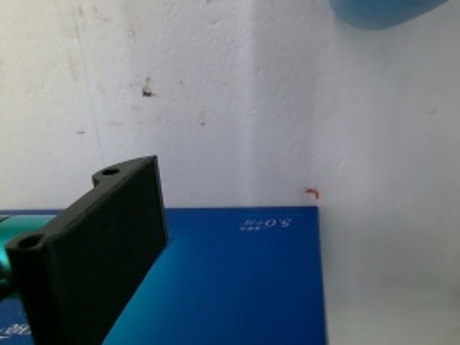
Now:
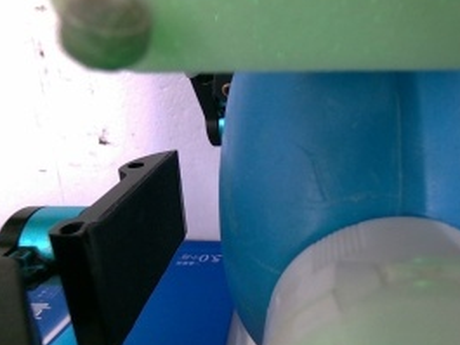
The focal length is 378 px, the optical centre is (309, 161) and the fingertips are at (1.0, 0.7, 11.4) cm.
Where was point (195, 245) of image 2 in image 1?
[258, 211]
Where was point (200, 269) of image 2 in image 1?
[269, 233]
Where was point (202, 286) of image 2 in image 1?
[276, 250]
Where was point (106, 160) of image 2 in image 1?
[152, 115]
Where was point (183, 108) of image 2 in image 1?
[238, 46]
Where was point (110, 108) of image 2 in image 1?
[154, 52]
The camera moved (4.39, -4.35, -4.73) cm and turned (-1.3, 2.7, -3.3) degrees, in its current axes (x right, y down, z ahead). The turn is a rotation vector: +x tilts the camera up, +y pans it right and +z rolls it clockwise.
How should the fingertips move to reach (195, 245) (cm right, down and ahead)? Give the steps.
Match in image 1: (258, 211)
Lens distortion: small
Corrected for the turn = (258, 211) rotated by (1.3, -2.7, 3.3) degrees = (237, 199)
Disparity in y = 199 - 245 = -46 px
Pixels from centre = 199 - 161 = 38 px
Depth = (focal length · move down - pixels from centre · move ahead) / disparity = (378 · (-4.35) - 38 · (-4.73)) / (-46) = (-1644.3 - (-179.74)) / (-46) = -1464.56 / (-46) = 31.8 cm
Right of the camera = (x - centre x) · depth / focal length = (195 - 309) · 31.8 / 378 = -9.6 cm
Down from the camera = (y - centre y) · depth / focal length = (245 - 161) · 31.8 / 378 = 7.1 cm
Offset = (right, down, depth) - fingertips = (-9.6, 7.1, 31.8) - (1.0, 0.7, 11.4) = (-10.6, 6.4, 20.4) cm
Would the fingertips close on that exact spot? no
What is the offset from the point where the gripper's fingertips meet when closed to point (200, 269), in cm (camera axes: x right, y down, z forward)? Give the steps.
Match in image 1: (269, 233)
Lens distortion: small
Corrected for the turn = (269, 233) rotated by (1.3, -2.7, 3.3) degrees = (247, 222)
Disparity in x = 247 - 200 = 47 px
Pixels from centre = 247 - 309 = -62 px
Depth = (focal length · move right - pixels from centre · move ahead) / disparity = (378 · 4.39 - (-62) · (-4.73)) / 47 = (1659.42 - 293.26) / 47 = 1366.16 / 47 = 29.1 cm
Right of the camera = (x - centre x) · depth / focal length = (200 - 309) · 29.1 / 378 = -8.4 cm
Down from the camera = (y - centre y) · depth / focal length = (269 - 161) · 29.1 / 378 = 8.3 cm
Offset = (right, down, depth) - fingertips = (-8.4, 8.3, 29.1) - (1.0, 0.7, 11.4) = (-9.4, 7.6, 17.7) cm
Would the fingertips close on that exact spot? no
